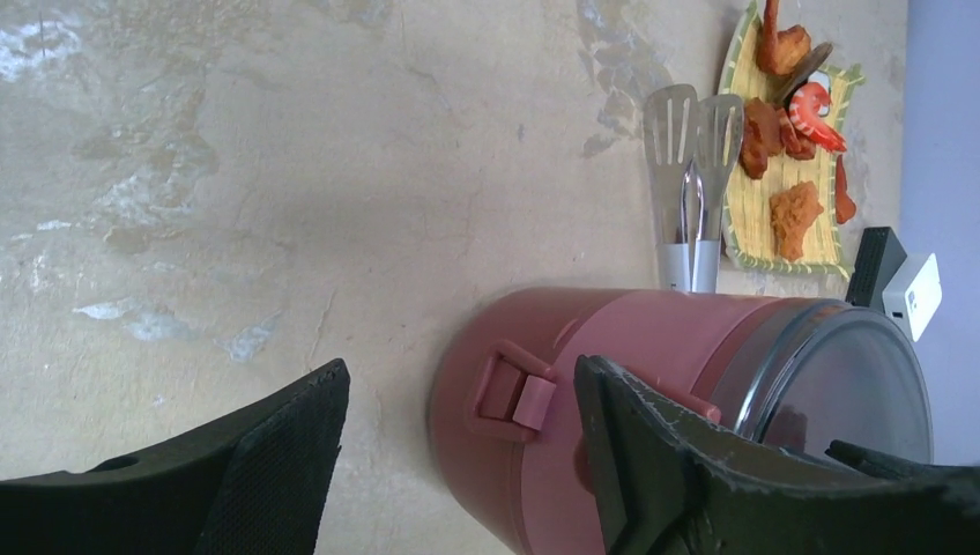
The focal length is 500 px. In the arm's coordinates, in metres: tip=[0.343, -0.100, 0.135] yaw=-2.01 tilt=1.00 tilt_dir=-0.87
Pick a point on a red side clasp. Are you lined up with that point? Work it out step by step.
Red side clasp: pixel (520, 393)
Going straight down, the gripper lands at: (348, 334)
Error right in the image ≈ 0.038 m
Error up in the image ≈ -0.017 m
Image right, in the arm's axes = (cos(yaw), sin(yaw)) = (cos(-2.01), sin(-2.01)) = (-0.425, -0.905)
Image up, in the arm's axes = (-sin(yaw), cos(yaw)) = (0.905, -0.425)
Move = error right * image right + error up * image up = 0.038 * (-0.425, -0.905) + (-0.017) * (0.905, -0.425) = (-0.032, -0.027) m
Target = tip + move = (0.343, -0.100) + (-0.032, -0.027) = (0.311, -0.127) m
Length of the move = sqrt((-0.032)^2 + (-0.027)^2) = 0.042 m
Lined up (within 0.02 m)? 0.042 >= 0.02, so no
